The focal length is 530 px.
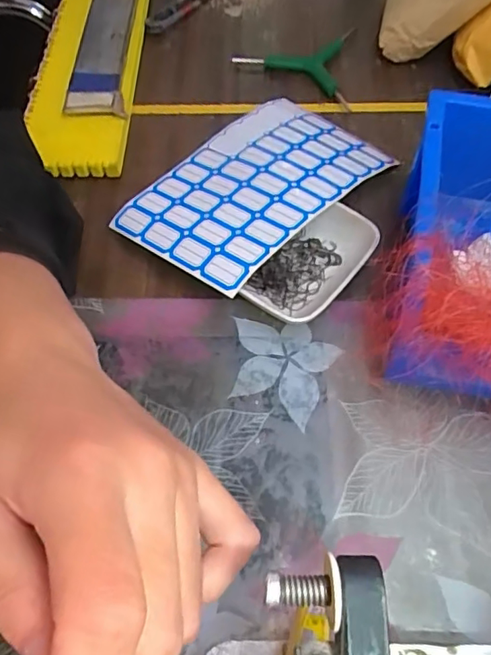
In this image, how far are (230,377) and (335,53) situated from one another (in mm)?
337

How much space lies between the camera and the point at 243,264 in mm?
322

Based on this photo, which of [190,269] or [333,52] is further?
[333,52]

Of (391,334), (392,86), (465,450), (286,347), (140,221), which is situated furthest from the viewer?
(392,86)

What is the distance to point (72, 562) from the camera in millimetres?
120

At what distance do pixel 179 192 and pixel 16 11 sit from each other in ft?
1.429

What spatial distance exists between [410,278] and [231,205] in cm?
14.6

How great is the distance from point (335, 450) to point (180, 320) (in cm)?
12.4

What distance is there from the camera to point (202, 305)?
345 mm

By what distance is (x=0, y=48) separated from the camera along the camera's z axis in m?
0.710

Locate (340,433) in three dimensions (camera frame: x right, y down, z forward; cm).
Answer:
(5.4, 6.0, 30.0)

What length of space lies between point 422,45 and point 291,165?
190 millimetres

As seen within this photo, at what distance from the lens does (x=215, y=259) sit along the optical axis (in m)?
0.330

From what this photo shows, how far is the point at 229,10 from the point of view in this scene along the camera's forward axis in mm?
527

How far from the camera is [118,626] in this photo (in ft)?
0.371

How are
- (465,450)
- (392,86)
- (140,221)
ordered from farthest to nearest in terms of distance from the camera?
(392,86) > (140,221) > (465,450)

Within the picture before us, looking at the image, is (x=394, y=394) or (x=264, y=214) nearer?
(x=394, y=394)

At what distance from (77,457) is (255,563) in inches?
6.40

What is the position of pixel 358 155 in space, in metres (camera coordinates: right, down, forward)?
(0.085, -0.130, 0.400)

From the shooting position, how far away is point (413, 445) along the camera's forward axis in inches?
11.70

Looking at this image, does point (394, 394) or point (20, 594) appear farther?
point (394, 394)

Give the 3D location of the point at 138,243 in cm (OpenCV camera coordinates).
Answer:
(-7.2, -5.7, 35.9)

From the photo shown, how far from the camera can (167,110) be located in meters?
0.454
